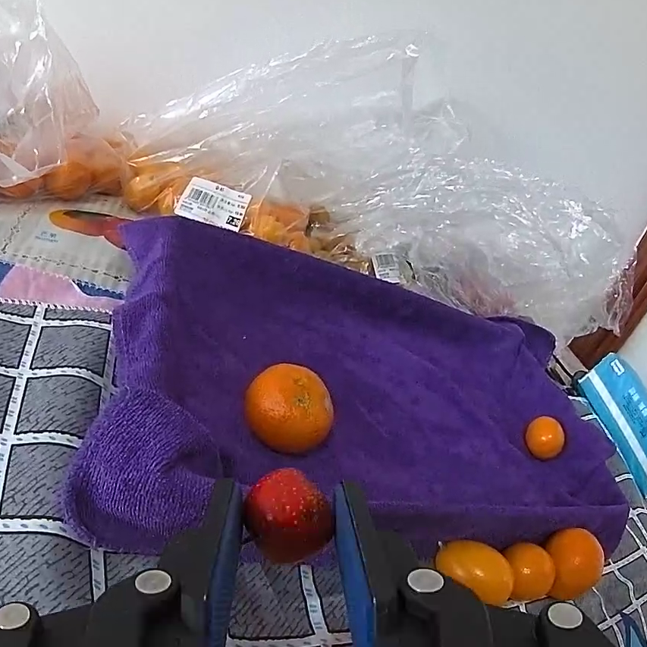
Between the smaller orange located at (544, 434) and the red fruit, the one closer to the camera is the red fruit.
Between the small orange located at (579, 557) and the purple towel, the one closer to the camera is the small orange.
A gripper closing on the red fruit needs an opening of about 2.1 centimeters.
